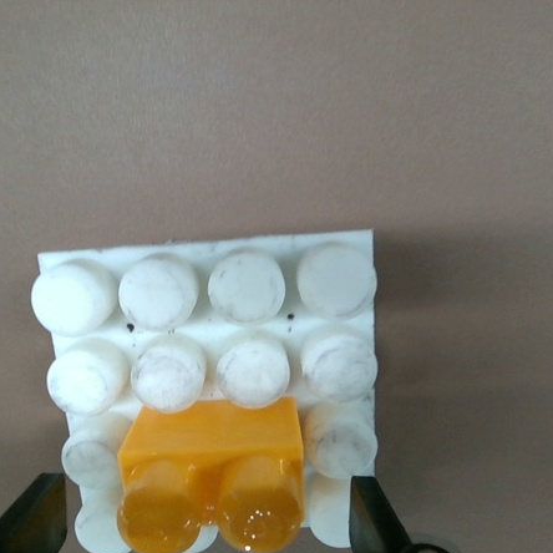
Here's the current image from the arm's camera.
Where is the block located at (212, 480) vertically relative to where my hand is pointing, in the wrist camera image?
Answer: Up by 0.3 centimeters
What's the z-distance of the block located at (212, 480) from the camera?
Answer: 16.3 centimeters
